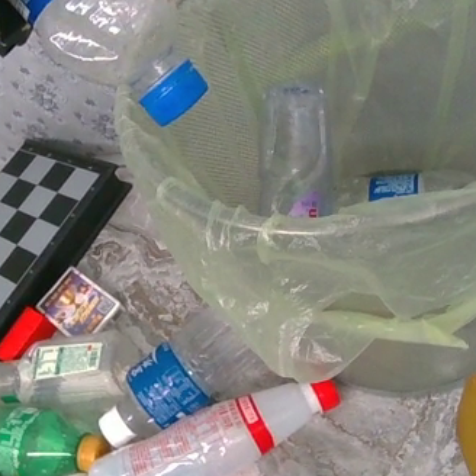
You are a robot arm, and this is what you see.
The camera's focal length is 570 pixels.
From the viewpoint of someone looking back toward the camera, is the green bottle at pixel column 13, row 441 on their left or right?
right
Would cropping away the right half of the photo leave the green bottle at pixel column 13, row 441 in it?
yes
